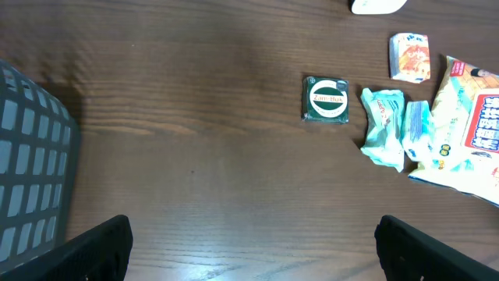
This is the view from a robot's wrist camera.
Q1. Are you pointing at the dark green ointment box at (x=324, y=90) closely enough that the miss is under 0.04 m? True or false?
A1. false

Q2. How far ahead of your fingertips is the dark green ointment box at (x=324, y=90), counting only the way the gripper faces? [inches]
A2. 11.6 in

